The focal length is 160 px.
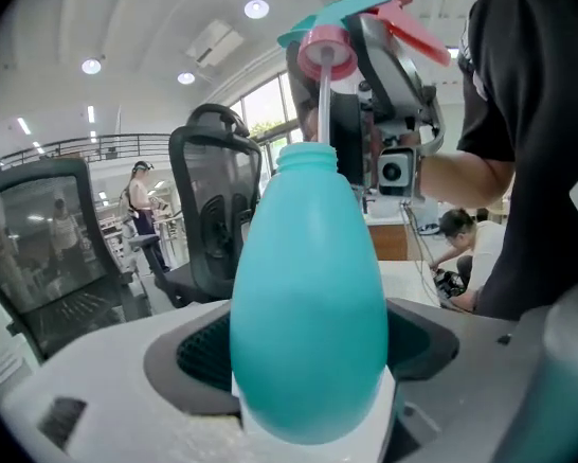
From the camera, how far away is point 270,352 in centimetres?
6.6

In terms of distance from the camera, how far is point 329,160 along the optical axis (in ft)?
0.292

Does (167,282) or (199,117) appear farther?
(167,282)

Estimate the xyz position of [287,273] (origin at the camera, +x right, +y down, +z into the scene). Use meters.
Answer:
(-0.001, 0.019, 0.071)

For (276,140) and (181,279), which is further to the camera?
(276,140)

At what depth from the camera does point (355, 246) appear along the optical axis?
2.96 inches

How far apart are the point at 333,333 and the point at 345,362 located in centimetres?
1.7

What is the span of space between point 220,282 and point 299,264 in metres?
0.609

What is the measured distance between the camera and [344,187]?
0.088 m

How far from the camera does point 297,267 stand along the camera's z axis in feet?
0.232

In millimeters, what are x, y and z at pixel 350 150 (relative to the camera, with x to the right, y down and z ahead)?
(60, -80, 139)

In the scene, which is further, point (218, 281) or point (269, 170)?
point (269, 170)

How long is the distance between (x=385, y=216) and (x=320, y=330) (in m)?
1.222

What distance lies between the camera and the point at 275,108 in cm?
414.8

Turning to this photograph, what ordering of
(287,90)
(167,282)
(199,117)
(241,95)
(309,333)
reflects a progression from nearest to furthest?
(309,333), (199,117), (167,282), (287,90), (241,95)

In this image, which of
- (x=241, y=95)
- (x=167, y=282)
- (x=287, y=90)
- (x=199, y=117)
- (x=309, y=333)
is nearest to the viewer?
(x=309, y=333)

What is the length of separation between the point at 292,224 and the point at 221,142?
614mm

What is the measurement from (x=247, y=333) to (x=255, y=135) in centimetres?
596.4

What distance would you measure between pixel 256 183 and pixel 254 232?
2.642ft

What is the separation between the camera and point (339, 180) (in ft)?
0.288

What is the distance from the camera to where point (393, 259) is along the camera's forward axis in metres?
1.028

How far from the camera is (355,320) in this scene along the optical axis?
65mm

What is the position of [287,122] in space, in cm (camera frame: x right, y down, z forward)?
(-10.9, -317.2, 408.7)
